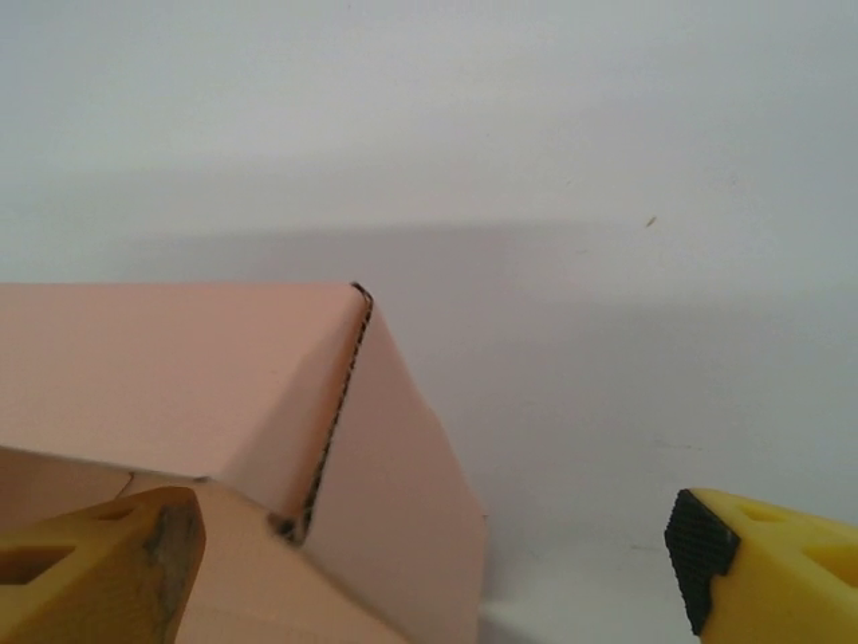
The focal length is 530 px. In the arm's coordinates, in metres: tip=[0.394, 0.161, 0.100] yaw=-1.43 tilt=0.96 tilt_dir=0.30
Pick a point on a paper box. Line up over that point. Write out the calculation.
Paper box: at (201, 376)
Going straight down, the gripper lands at: (496, 554)
Offset right in the picture ≈ -0.026 m
Offset up in the picture ≈ 0.015 m
Picture right, in the arm's axes = (cos(yaw), sin(yaw)) = (cos(-1.43), sin(-1.43)) = (0.140, -0.990)
Picture up, in the arm's axes = (-sin(yaw), cos(yaw)) = (0.990, 0.140)
Move = offset right × picture right + offset up × picture up = -0.026 × (0.140, -0.990) + 0.015 × (0.990, 0.140) = (0.011, 0.028) m
Goal = tip + move = (0.394, 0.161) + (0.011, 0.028) = (0.405, 0.189) m
Distance to move = √(0.011² + 0.028²) = 0.030 m
Lined up before the move (within 0.02 m)? 0.030 ≥ 0.02, so no
